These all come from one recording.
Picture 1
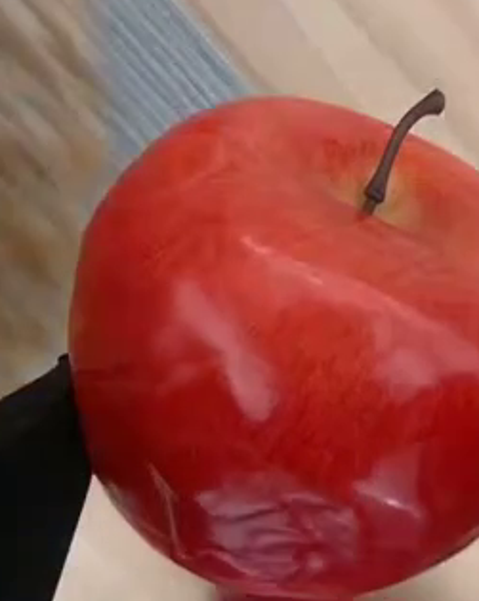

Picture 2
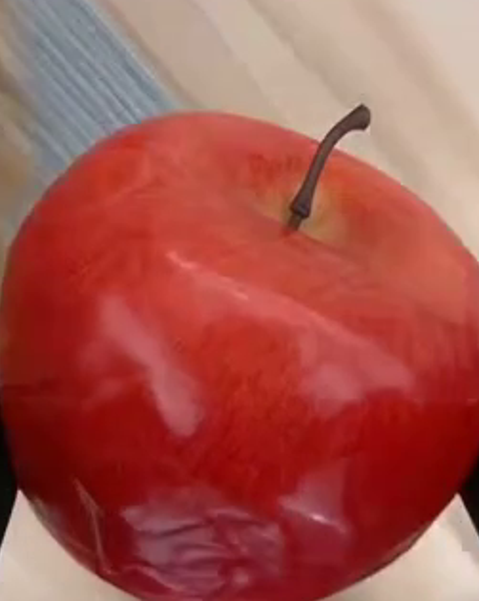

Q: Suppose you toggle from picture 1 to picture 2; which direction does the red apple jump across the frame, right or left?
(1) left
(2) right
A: 1
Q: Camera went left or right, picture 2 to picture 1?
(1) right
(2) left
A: 2
